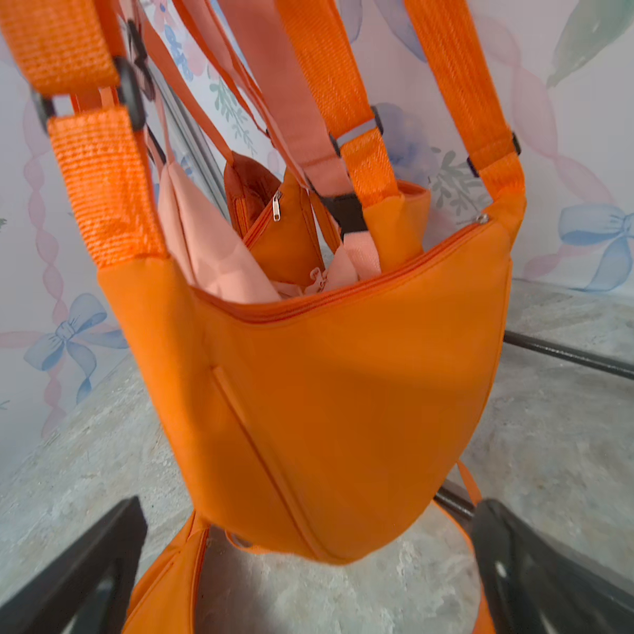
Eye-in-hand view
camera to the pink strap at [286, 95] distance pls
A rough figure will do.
Estimated at 252 millimeters.
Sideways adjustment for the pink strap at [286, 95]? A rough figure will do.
Estimate: 23 millimeters to the left.
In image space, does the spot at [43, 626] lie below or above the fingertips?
The spot at [43, 626] appears below the fingertips in the image.
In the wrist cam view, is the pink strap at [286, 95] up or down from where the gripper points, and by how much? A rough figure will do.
Shift 107 millimeters up to line up.
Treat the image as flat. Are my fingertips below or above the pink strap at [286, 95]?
The fingertips appear below the pink strap at [286, 95] in the image.
